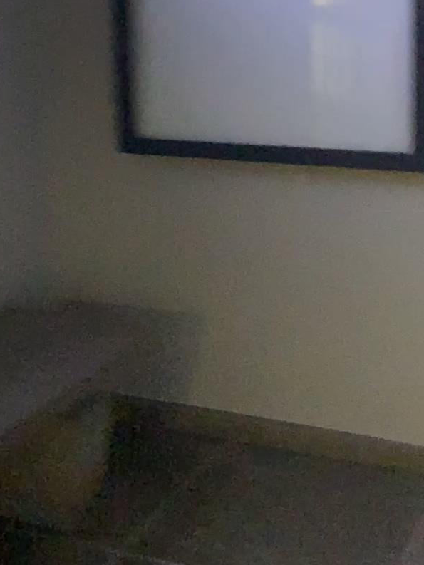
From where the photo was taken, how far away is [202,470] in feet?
11.0

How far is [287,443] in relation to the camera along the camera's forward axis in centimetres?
347

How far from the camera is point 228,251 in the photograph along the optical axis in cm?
343

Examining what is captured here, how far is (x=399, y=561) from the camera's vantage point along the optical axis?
2879 millimetres

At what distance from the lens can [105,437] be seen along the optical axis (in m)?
3.27

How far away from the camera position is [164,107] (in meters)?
3.40

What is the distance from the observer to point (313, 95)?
3.17 metres

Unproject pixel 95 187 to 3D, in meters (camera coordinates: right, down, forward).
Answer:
(-0.37, -0.30, 3.58)

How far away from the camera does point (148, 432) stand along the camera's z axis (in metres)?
3.57

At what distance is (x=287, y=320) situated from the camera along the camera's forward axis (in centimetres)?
341
